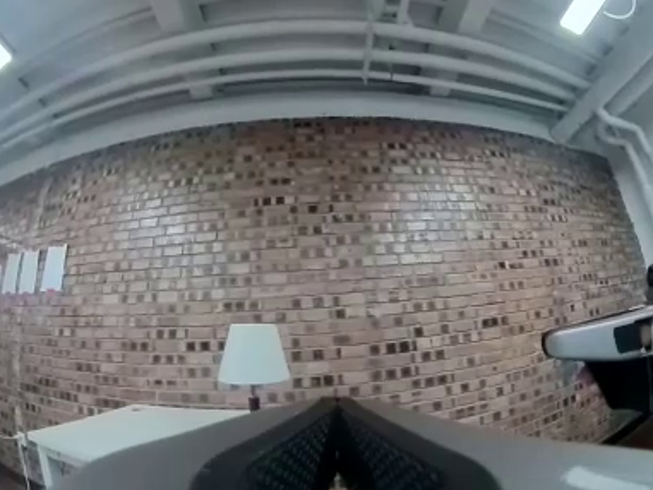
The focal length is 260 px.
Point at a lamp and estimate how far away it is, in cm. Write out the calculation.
Location: (252, 358)
Edges: (229, 383), (277, 334)
Apparent size = √((277 − 229)² + (383 − 334)²) = 69 px
Physical size ≈ 19.6 cm
Distance = focal length × physical size ÷ apparent size = 260 × 19.6 ÷ 69 = 73.9 cm
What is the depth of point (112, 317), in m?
1.119
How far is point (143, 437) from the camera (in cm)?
64.4
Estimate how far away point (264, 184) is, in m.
1.359
